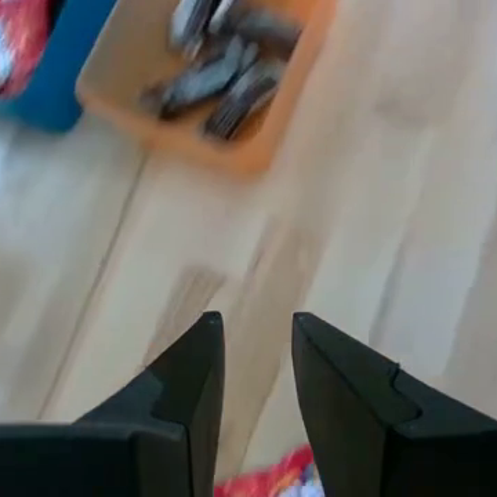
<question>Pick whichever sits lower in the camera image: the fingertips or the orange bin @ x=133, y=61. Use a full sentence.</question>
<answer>The fingertips are lower in the camera image.</answer>
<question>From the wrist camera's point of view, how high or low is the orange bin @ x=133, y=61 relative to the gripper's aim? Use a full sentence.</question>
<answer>Looking through the wrist camera, the vertical separation between the gripper's forward line and the orange bin is 75mm up.</answer>
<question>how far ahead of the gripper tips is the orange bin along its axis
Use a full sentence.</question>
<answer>Only counting the approach direction, the orange bin is forward of the fingertip plane by 251mm.</answer>
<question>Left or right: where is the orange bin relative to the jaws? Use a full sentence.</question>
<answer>In the photo, the orange bin is found to the left of the gripper.</answer>
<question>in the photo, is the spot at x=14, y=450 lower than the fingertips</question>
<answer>Yes.</answer>
